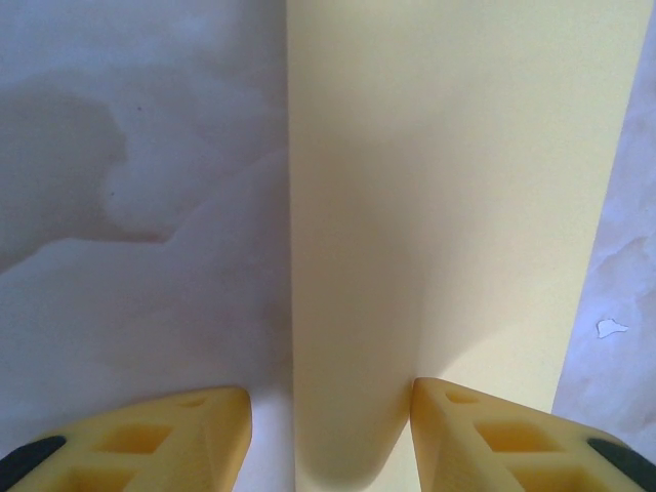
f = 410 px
Question: Does the TCP fall short of the small white fleck near (x=607, y=327) after 6.3 cm along its heading? Write 1 for yes and 0 for no.
Answer: 0

Question: You're looking through the wrist camera. How would you move to aim straight at the yellow paper near (x=454, y=128)? Answer in cm. Just the number. Use signs: + is left and up.
Answer: -2.5, 5.9

Question: Should the TCP slide left or right to align with the small white fleck near (x=607, y=327)?
Answer: right

Question: fingertips to the yellow paper near (x=454, y=128), forward component along the gripper's axis only? Answer in cm. Just the number.
Answer: 1.0

